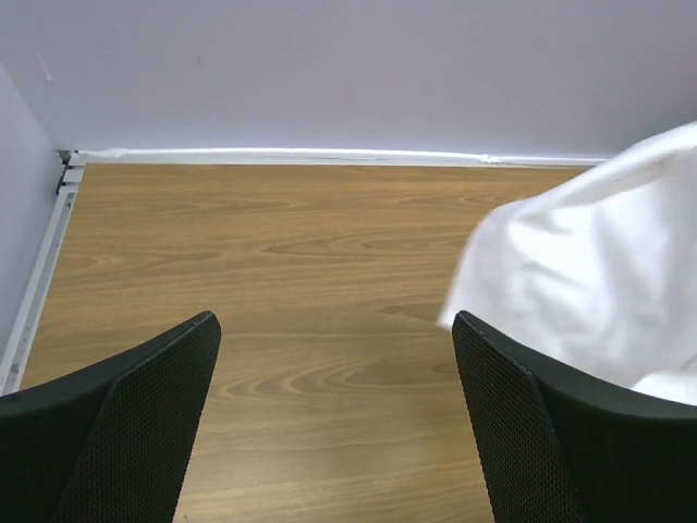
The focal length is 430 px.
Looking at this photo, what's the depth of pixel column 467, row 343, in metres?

Close to 0.132 m.

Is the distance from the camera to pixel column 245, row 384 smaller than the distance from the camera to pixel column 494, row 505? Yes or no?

No

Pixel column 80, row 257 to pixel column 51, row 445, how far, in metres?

Roughly 0.490 m in a straight line.

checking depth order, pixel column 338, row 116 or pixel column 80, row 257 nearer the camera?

Looks like pixel column 80, row 257.

